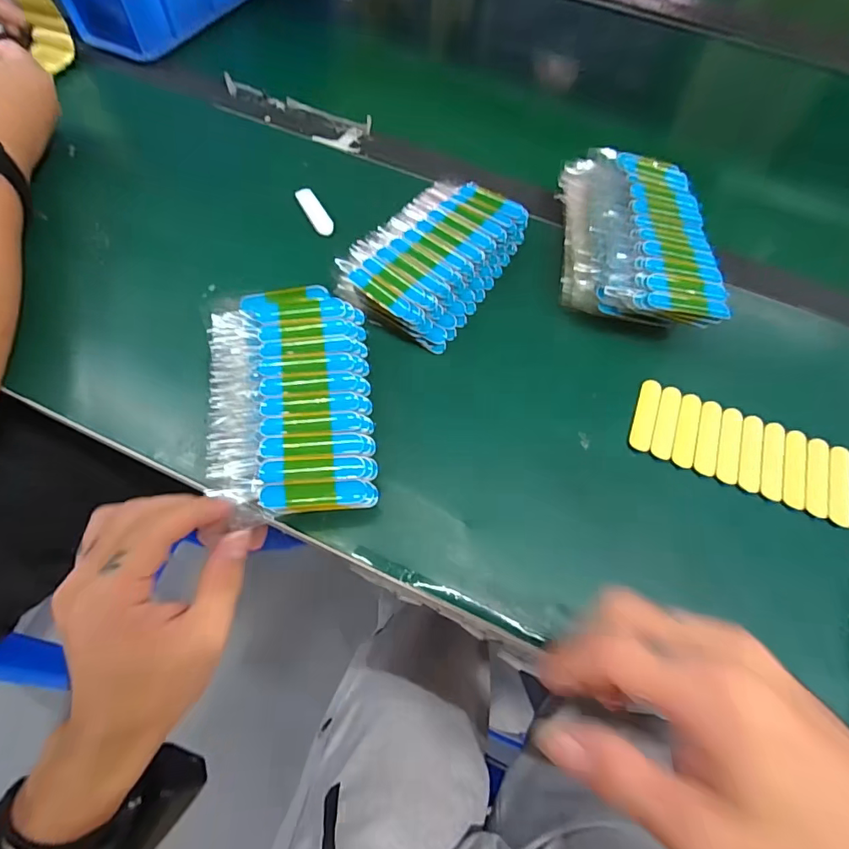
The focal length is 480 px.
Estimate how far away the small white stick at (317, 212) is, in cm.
43.5
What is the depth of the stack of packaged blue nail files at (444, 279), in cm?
39.6
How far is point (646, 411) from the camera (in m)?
0.356
